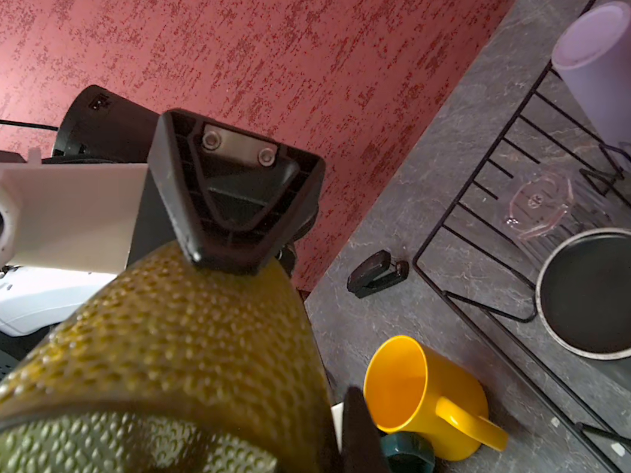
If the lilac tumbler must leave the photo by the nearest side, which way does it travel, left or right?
right

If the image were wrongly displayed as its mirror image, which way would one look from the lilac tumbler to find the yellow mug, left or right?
right

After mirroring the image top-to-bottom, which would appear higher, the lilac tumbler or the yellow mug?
the yellow mug

